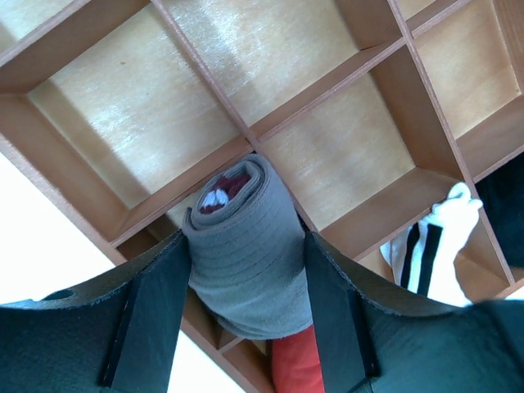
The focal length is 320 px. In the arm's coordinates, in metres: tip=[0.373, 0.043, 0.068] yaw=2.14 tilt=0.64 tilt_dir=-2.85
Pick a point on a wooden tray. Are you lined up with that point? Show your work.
Wooden tray: pixel (377, 102)
Spot straight below the gripper: (248, 236)
Error right in the picture: about 0.089 m
Error up in the picture: about 0.062 m
Picture right, in the arm's axes = (cos(yaw), sin(yaw)) = (cos(2.14), sin(2.14)) = (-0.539, 0.842)
Picture up, in the arm's axes = (-sin(yaw), cos(yaw)) = (-0.842, -0.539)
Move = error right * picture right + error up * picture up = 0.089 * (-0.539, 0.842) + 0.062 * (-0.842, -0.539) = (-0.100, 0.042) m
Goal = tip + move = (0.373, 0.043) + (-0.100, 0.042) = (0.273, 0.085) m
Distance to move = sqrt((-0.100)^2 + 0.042^2) = 0.108 m
Lined up (within 0.02 m)? 0.108 >= 0.02, so no
